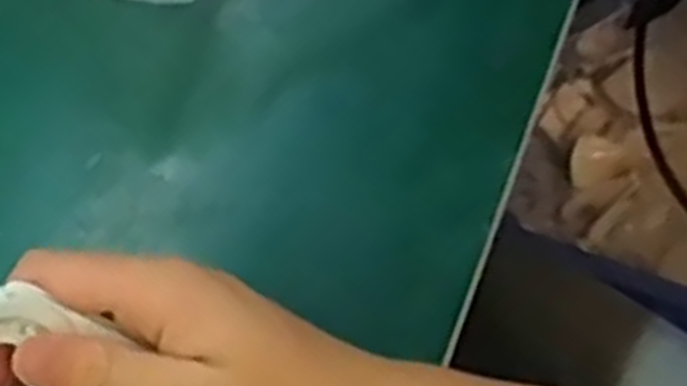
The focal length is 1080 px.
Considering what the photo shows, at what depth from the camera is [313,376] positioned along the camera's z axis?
12.52 inches

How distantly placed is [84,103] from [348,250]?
0.121 m

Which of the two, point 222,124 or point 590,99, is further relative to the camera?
point 590,99

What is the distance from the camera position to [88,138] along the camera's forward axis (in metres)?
0.418

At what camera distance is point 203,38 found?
443 millimetres

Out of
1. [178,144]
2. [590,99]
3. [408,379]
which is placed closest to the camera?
[408,379]

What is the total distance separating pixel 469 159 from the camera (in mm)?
422

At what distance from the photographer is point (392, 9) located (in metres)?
0.457

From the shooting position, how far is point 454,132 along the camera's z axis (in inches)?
16.97

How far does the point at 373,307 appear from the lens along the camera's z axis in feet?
1.276

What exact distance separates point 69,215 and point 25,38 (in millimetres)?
79

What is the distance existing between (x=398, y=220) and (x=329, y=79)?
69 mm

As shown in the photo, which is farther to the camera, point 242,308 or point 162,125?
point 162,125

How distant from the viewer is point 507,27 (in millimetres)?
454

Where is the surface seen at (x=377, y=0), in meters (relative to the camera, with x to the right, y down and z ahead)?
(0.014, -0.080, 0.457)

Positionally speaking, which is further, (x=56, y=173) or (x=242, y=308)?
(x=56, y=173)

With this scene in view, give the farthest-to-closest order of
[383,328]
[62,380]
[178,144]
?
[178,144] > [383,328] > [62,380]

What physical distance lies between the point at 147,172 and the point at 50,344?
123 millimetres

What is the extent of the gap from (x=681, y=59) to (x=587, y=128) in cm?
12.8

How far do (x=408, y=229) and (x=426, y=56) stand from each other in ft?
0.273

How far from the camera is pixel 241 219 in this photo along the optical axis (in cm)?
40.9

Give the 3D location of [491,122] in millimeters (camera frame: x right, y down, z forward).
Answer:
(56, -27, 433)

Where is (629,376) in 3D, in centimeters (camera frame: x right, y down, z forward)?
(17.0, 11.1, 68.2)
